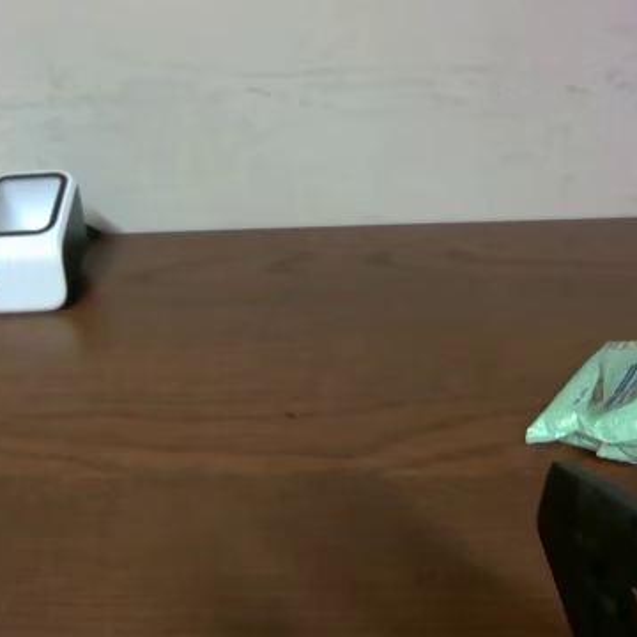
Along the approach direction, how far must the gripper still advance to reach the teal packet @ column 618, row 414?
a. 0.12 m
b. 0.19 m
c. 0.07 m
b
can u tell if the teal packet @ column 618, row 414 is left or right of gripper
a. left
b. right
b
